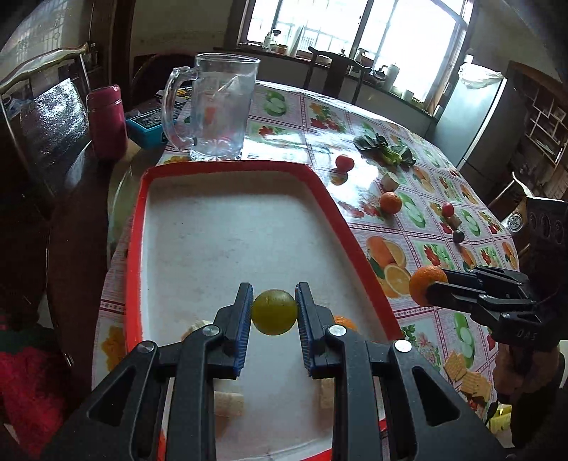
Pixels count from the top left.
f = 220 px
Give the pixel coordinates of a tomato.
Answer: 344,162
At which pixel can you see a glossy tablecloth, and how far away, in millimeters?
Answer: 319,141, 400mm
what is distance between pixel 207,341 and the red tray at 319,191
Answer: My estimate is 226mm.
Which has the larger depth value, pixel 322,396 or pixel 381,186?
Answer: Pixel 381,186 is further.
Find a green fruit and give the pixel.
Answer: 274,311
